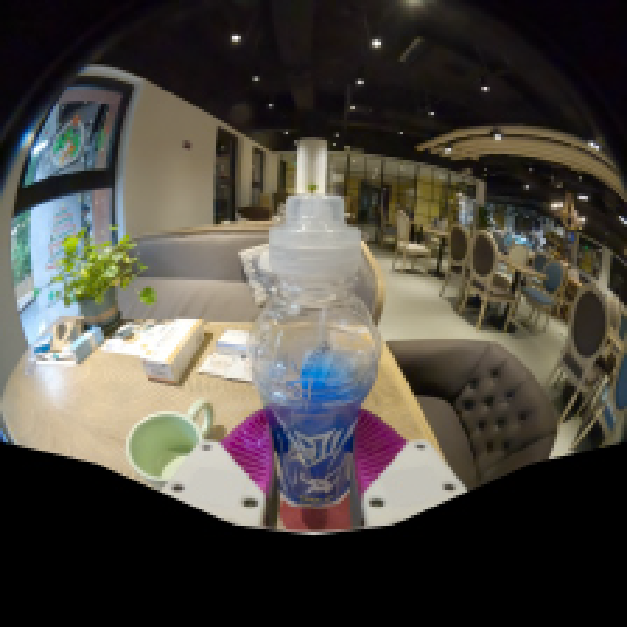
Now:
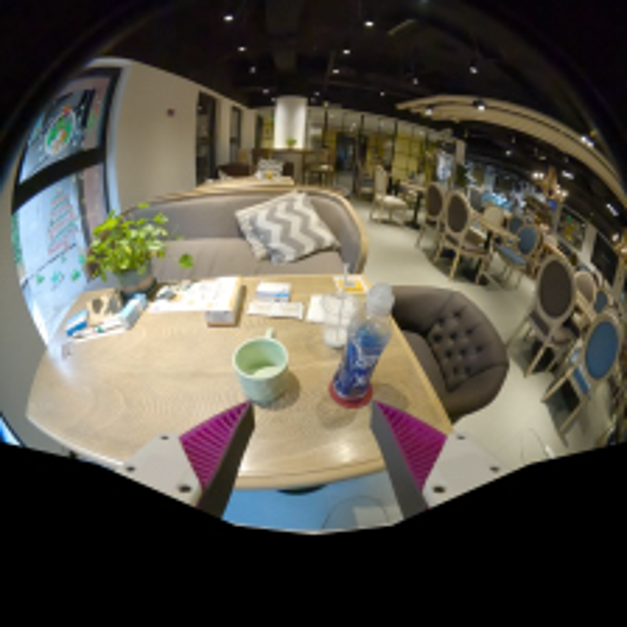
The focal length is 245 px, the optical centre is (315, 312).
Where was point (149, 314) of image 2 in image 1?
[101, 352]
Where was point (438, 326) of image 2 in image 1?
[469, 388]
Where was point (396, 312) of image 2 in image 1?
[414, 373]
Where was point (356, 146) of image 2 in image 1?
[380, 196]
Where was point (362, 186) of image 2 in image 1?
[385, 235]
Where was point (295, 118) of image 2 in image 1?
[316, 162]
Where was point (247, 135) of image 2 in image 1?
[270, 180]
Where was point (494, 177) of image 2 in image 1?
[514, 218]
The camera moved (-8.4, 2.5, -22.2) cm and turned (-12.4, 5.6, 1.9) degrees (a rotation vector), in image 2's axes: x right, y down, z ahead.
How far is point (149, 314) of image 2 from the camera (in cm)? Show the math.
Match in image 1: (101, 352)
Lens distortion: too large to triangulate
Depth by eye ≈ 59.8 cm
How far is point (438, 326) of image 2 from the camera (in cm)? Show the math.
Match in image 1: (469, 388)
Lens distortion: too large to triangulate
Depth by eye ≈ 95.3 cm
